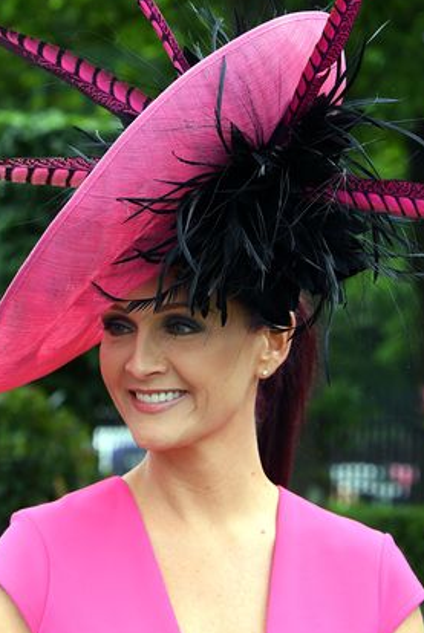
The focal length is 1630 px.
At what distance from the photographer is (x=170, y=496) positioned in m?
2.41

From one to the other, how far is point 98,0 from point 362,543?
8.21 meters

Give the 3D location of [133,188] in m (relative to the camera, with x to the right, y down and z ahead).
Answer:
(-0.10, -0.17, 2.16)

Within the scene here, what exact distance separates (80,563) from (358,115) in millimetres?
751

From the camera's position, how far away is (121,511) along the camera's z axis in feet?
7.77

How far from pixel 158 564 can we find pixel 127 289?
39 cm

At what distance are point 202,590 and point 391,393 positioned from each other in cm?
1543

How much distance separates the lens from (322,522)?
2450mm

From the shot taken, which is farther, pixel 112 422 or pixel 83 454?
pixel 112 422

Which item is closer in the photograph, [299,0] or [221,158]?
[221,158]

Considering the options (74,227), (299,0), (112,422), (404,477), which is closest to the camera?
(74,227)

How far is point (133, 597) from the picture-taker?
2.27 m

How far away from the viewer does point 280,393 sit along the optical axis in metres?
2.65

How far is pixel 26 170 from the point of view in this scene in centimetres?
239

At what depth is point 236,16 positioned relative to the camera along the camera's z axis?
8.47 feet

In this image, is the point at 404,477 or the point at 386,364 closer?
the point at 404,477

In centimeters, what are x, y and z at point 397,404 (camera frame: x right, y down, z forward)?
(194, 92, 1713)

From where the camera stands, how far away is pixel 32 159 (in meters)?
2.47

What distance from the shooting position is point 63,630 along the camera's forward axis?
2202mm

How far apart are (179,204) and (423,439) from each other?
47.2ft

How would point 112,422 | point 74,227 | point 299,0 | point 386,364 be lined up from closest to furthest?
point 74,227, point 299,0, point 112,422, point 386,364

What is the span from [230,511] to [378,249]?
17.5 inches

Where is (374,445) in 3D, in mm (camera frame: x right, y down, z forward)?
(1653, 1318, 16691)
